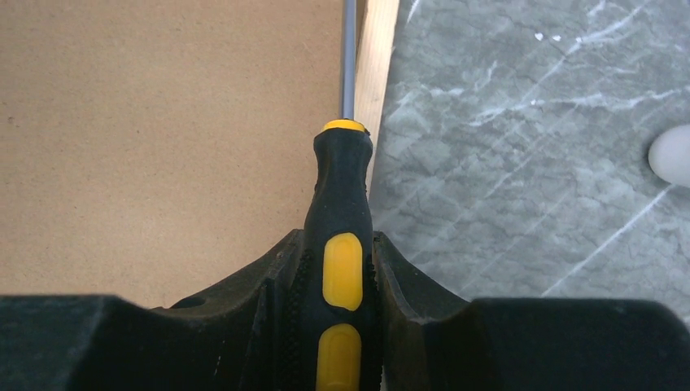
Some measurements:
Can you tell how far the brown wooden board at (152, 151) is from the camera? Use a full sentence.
In this image, the depth of the brown wooden board at (152, 151) is roughly 169 millimetres.
